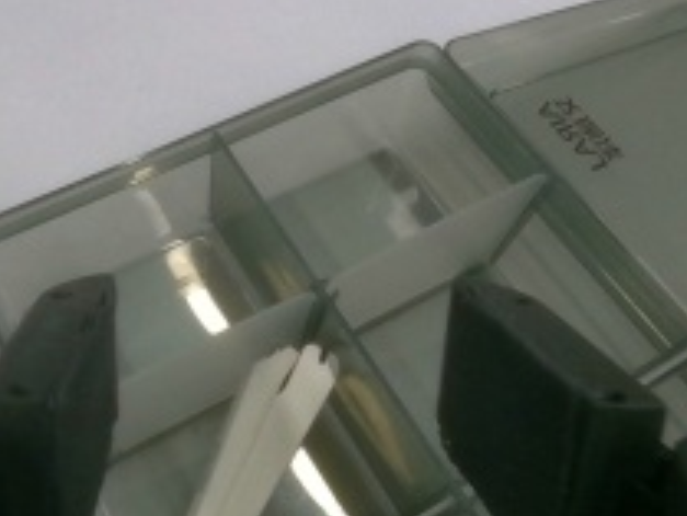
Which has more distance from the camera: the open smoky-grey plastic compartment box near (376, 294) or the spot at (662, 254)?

The spot at (662, 254)

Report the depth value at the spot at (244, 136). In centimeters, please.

Around 17.5 cm

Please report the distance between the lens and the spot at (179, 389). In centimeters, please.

Around 15.5 cm

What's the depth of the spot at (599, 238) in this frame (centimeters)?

Around 18.3 cm

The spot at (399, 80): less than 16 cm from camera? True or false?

False

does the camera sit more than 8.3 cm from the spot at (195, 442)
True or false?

True

